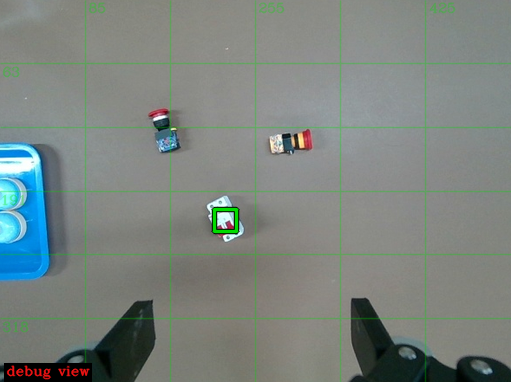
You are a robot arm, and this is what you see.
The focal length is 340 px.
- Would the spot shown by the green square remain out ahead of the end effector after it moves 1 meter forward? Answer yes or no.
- no
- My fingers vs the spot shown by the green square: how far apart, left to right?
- 0.072 meters to the left
